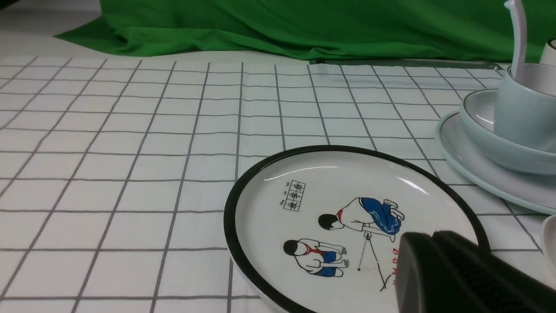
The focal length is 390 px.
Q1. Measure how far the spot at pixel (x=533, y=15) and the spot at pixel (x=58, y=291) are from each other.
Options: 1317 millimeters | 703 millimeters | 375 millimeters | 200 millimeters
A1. 703 millimeters

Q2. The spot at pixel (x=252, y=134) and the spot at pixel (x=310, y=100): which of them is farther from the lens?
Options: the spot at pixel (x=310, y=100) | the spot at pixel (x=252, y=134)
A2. the spot at pixel (x=310, y=100)

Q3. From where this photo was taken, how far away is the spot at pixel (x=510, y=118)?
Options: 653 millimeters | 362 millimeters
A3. 362 millimeters

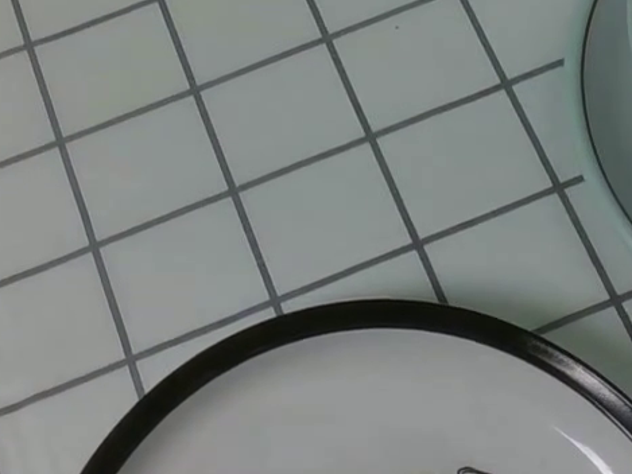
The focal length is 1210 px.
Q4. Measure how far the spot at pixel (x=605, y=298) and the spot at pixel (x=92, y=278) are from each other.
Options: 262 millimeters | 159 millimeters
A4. 159 millimeters

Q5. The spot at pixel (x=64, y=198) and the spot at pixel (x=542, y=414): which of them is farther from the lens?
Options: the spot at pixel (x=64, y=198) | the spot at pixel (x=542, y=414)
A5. the spot at pixel (x=64, y=198)

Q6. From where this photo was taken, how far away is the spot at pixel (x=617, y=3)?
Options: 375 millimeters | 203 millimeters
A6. 375 millimeters

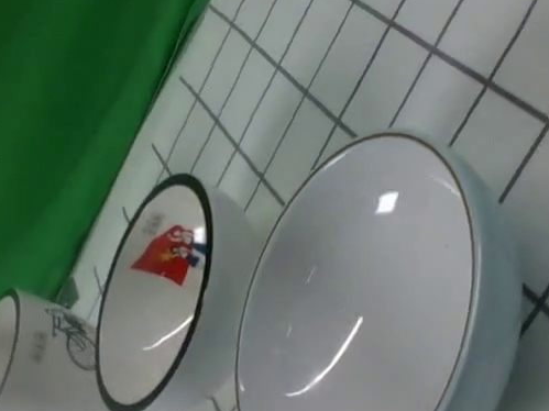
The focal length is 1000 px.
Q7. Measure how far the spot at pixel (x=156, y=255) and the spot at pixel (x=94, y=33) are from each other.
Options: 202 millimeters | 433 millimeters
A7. 202 millimeters

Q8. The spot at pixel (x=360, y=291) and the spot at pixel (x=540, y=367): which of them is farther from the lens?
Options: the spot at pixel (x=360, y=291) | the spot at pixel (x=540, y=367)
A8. the spot at pixel (x=360, y=291)

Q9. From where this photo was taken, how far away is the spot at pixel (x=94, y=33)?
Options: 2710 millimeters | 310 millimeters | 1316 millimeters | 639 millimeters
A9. 639 millimeters

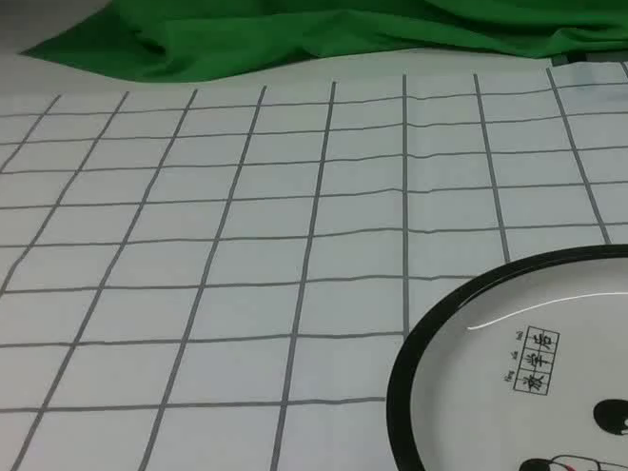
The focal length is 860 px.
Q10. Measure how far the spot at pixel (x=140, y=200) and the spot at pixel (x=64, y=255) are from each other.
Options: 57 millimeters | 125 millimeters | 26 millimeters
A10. 57 millimeters

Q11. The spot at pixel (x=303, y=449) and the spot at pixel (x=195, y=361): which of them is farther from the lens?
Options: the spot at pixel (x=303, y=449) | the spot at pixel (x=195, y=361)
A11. the spot at pixel (x=195, y=361)

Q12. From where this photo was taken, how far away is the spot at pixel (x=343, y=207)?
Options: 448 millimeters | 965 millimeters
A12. 448 millimeters

